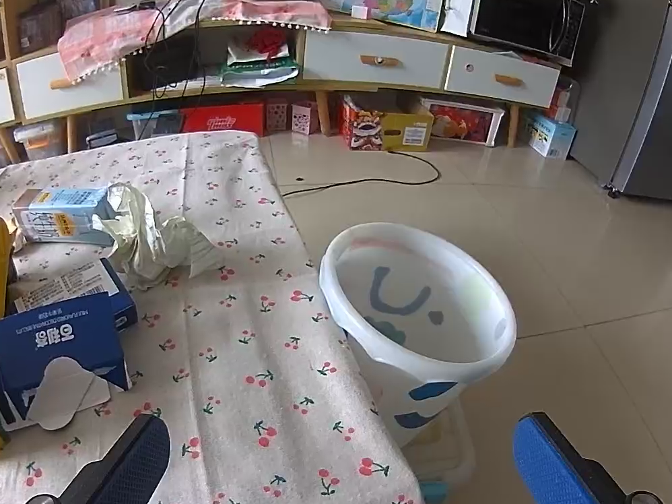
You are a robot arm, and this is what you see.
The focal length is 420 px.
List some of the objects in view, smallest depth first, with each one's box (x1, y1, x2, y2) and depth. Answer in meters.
1. dark blue box: [13, 258, 138, 331]; 0.275 m
2. crumpled white paper: [93, 183, 220, 290]; 0.293 m
3. white trash bin: [320, 223, 516, 445]; 0.479 m

